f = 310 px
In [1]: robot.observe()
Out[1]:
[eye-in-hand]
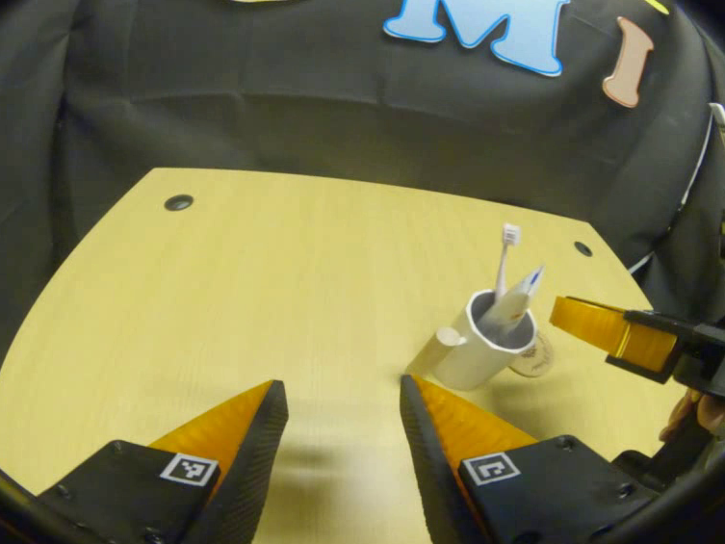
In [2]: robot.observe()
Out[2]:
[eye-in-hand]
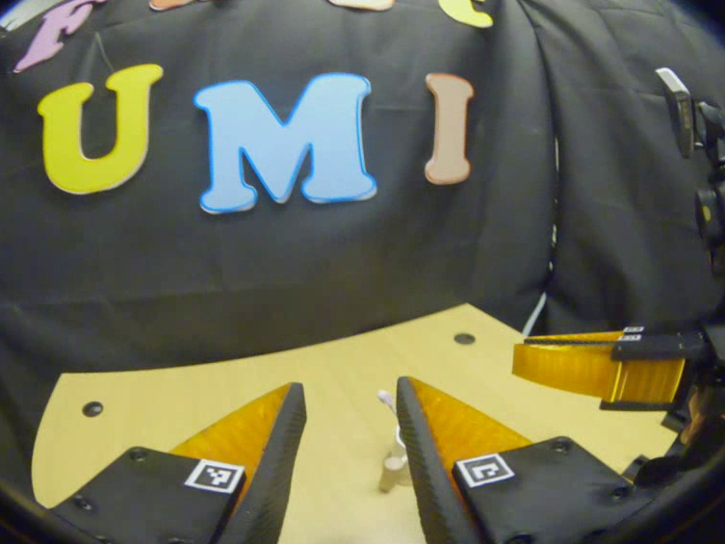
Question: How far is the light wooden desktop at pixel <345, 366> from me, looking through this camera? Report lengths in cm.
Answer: About 62.0 centimetres from the camera.

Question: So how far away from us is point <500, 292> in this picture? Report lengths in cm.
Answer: Approximately 83.6 centimetres.

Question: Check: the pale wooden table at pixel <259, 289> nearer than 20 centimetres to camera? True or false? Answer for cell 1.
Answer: False.

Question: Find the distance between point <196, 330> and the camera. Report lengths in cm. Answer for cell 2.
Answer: It's roughly 54.2 centimetres from the lens.

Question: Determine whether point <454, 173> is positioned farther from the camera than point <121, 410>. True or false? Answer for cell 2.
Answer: True.

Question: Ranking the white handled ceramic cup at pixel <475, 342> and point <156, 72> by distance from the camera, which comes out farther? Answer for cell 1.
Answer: Point <156, 72> is further.

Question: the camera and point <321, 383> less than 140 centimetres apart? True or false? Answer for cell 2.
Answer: True.

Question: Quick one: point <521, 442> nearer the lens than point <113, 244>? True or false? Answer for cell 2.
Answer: True.

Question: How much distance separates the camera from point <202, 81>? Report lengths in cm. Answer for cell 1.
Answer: I'd estimate 50.1 centimetres.

